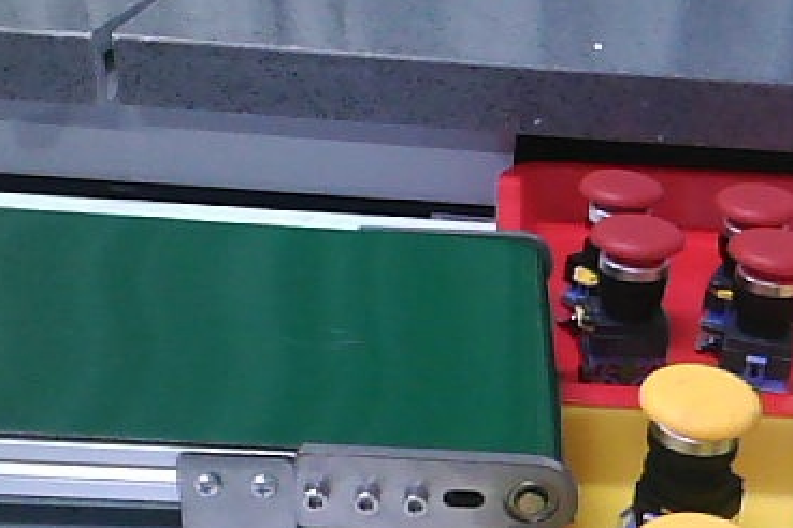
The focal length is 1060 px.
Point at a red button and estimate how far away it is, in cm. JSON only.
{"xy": [643, 241], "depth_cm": 42.0}
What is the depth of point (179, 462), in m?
0.301
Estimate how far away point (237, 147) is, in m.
0.606
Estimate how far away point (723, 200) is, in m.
0.467
